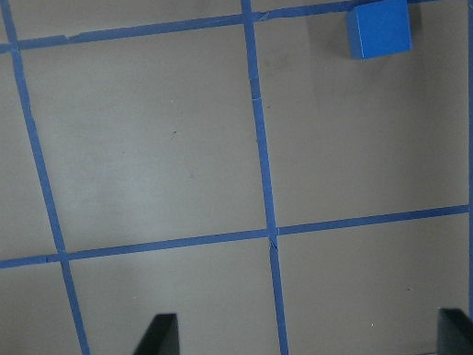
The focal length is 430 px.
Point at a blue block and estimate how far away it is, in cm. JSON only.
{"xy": [378, 28], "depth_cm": 40.4}
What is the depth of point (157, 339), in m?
0.126
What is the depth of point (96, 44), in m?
0.447
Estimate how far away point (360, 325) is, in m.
0.534
